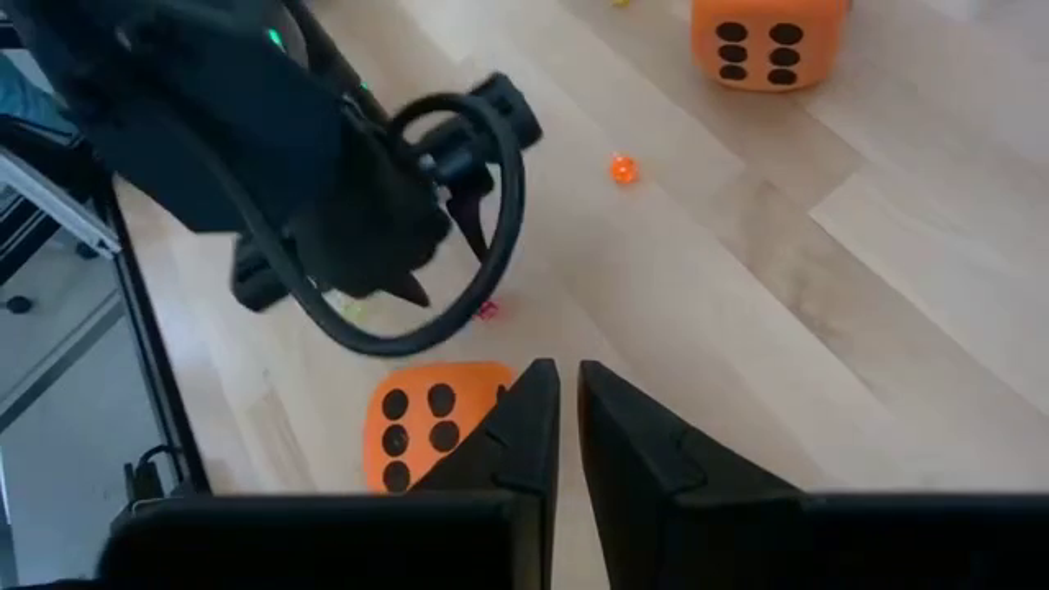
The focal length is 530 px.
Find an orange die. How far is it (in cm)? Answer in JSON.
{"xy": [766, 41], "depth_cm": 29.7}
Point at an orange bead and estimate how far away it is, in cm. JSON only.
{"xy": [625, 166], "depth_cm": 35.7}
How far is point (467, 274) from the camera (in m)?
0.390
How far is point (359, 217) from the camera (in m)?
0.204
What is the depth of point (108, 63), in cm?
14.1
